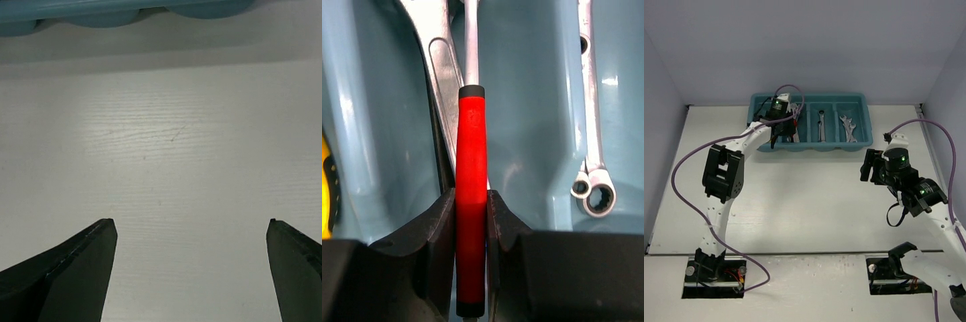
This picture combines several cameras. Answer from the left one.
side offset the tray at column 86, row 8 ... 9.2 centimetres to the left
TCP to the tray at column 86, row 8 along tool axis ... 23.0 centimetres
